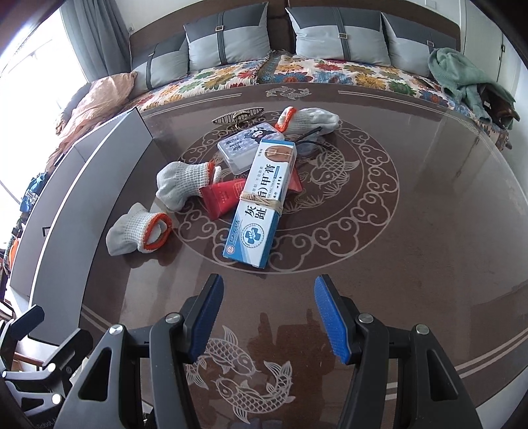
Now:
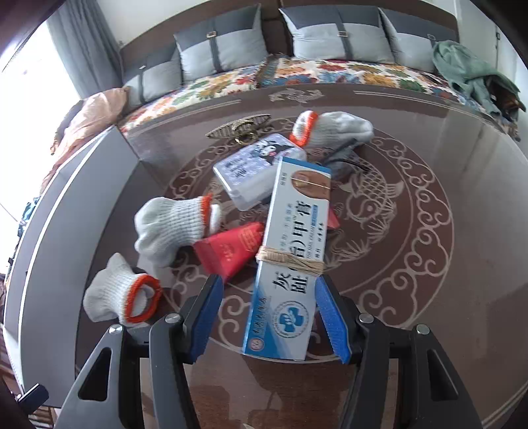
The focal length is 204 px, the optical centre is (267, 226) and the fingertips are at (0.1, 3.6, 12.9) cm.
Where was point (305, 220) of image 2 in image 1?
[269, 176]
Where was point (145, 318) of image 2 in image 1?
[158, 246]
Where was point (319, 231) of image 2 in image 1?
[278, 181]
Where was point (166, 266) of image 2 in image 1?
[177, 211]
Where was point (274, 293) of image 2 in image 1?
[244, 218]
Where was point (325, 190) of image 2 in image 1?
[287, 156]
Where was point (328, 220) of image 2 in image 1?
[290, 179]
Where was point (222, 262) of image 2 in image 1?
[219, 203]
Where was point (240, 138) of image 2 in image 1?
[238, 125]
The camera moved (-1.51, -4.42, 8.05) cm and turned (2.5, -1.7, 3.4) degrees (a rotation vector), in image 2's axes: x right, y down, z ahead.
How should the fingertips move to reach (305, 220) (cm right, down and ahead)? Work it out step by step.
Same point in image 1: (269, 176)
Lens distortion: too large to triangulate
Depth ≈ 13.6 cm
Right of the camera = (x - centre x) · depth / focal length = (305 - 267) · 13.6 / 204 = 2.5 cm
Down from the camera = (y - centre y) · depth / focal length = (220 - 226) · 13.6 / 204 = -0.4 cm
From the fingertips = (right, down, depth) - fingertips = (2.5, -0.4, 13.6) - (0.1, 3.6, 12.9) = (2.4, -4.0, 0.7) cm
Would the fingertips close on that exact spot? no
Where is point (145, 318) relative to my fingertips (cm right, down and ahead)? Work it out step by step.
Same point in image 1: (158, 246)
Lens distortion: too large to triangulate
Depth ≈ 15.4 cm
Right of the camera ≈ -11.6 cm
Down from the camera ≈ 8.7 cm
From the fingertips = (right, down, depth) - fingertips = (-11.6, 8.7, 15.4) - (0.1, 3.6, 12.9) = (-11.7, 5.1, 2.5) cm
Would the fingertips close on that exact spot? no
